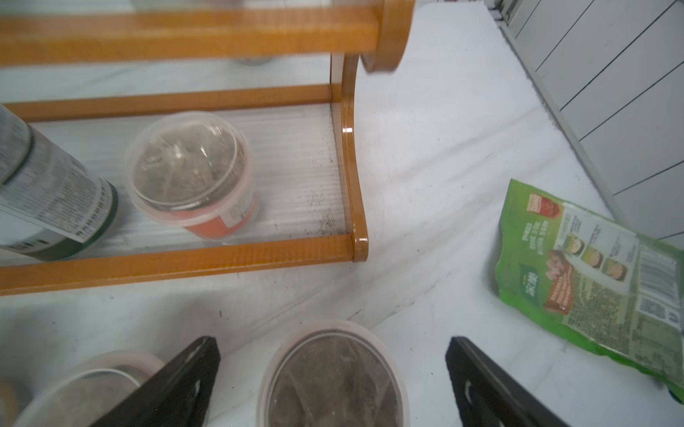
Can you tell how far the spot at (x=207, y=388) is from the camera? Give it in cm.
8.8 centimeters
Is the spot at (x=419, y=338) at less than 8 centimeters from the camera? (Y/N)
N
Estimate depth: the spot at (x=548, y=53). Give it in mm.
369 millimeters
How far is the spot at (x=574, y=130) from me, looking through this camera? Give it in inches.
13.4 inches
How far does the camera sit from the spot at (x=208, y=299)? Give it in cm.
19.7 centimeters
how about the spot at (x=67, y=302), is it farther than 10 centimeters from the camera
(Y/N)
Y
